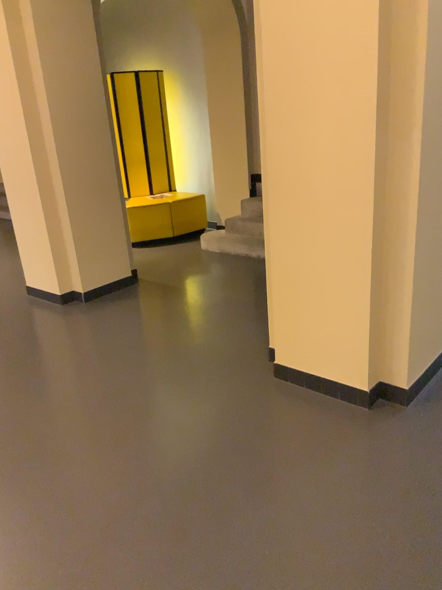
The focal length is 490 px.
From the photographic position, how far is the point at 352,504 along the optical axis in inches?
71.3

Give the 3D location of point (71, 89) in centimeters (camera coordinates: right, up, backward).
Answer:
(-112, 150, -371)

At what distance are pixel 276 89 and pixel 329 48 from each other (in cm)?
29

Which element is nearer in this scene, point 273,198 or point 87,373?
point 273,198

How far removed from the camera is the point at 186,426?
2363 millimetres

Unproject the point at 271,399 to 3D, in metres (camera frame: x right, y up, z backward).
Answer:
(0.27, -0.57, -2.54)

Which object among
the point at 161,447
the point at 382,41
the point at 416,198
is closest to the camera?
the point at 382,41

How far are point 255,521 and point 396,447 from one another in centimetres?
72

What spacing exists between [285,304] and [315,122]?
89 centimetres

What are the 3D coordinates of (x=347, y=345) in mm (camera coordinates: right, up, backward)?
(610, -273, -2348)

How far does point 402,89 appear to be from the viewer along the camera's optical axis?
1947 millimetres

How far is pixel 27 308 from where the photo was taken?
4086 mm

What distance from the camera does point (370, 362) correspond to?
2334mm

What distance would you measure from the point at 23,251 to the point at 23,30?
172 cm

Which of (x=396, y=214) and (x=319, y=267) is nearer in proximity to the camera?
(x=396, y=214)

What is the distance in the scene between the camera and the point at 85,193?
3984mm

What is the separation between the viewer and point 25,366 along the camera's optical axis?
10.2 feet

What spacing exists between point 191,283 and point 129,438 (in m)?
2.22

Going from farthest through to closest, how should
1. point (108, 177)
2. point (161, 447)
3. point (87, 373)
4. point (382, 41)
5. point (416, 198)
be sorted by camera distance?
point (108, 177)
point (87, 373)
point (161, 447)
point (416, 198)
point (382, 41)

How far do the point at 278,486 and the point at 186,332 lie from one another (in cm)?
161

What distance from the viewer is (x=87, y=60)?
3.77 metres

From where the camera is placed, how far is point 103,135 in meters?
3.98

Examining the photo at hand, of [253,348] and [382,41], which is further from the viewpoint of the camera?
[253,348]
